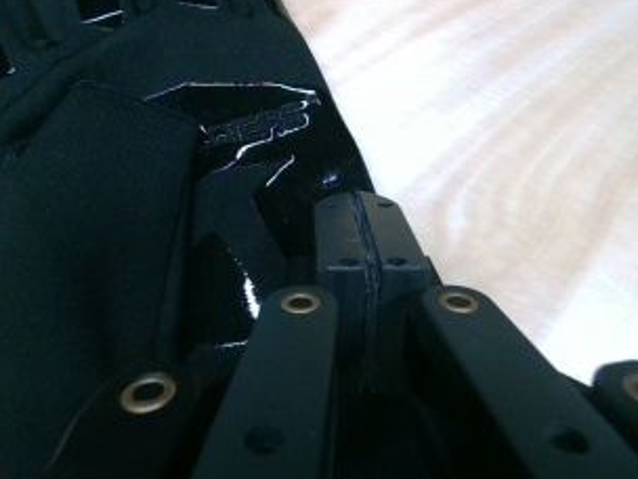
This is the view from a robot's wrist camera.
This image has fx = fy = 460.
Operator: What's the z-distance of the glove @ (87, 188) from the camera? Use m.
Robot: 0.100
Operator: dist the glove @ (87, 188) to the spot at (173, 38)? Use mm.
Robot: 48
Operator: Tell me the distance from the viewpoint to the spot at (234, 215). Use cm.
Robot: 10.3
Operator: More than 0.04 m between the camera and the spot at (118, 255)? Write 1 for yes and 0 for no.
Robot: 1
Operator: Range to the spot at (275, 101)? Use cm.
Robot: 11.5
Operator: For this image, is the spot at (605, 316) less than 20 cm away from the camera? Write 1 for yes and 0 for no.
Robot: 1
